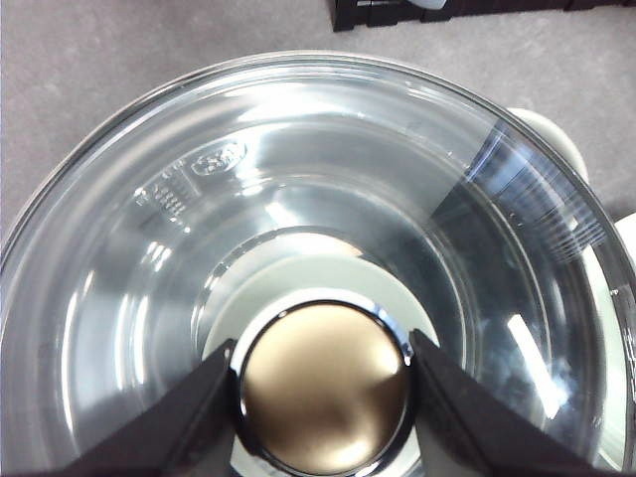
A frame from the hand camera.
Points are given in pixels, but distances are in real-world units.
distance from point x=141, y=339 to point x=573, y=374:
18.2 centimetres
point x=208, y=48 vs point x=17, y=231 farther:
point x=208, y=48
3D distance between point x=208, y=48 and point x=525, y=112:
23.8 centimetres
